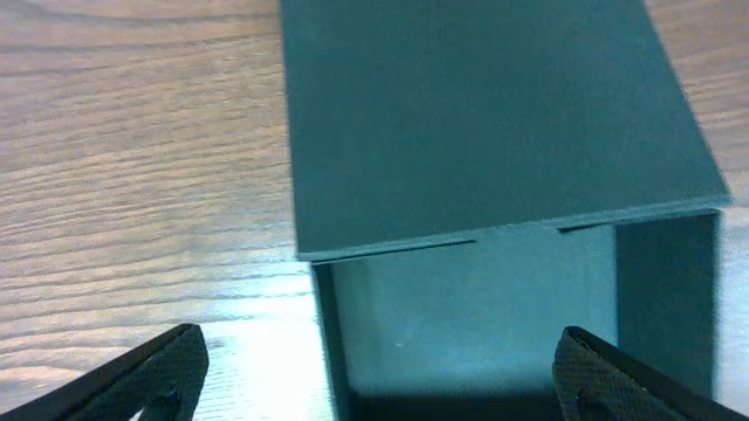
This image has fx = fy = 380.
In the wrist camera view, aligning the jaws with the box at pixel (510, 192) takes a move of 2.4 in right and 0.1 in up.
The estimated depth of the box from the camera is 6.8 in.
